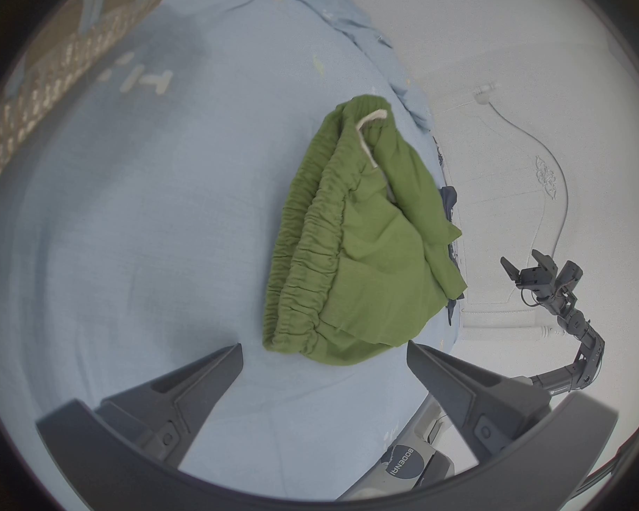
1. What is the direct line distance between point [465, 338] and point [218, 242], in centimetres?
99.5 centimeters.
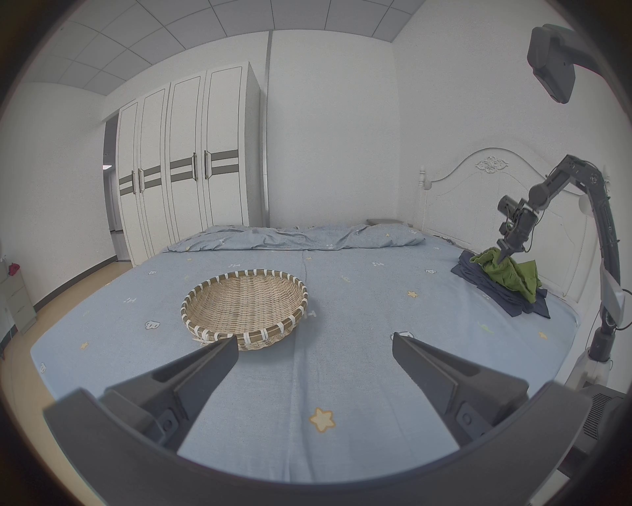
2. What is the direct line distance between point [217, 190] and point [379, 201], in centimetres?
169.0 centimeters.
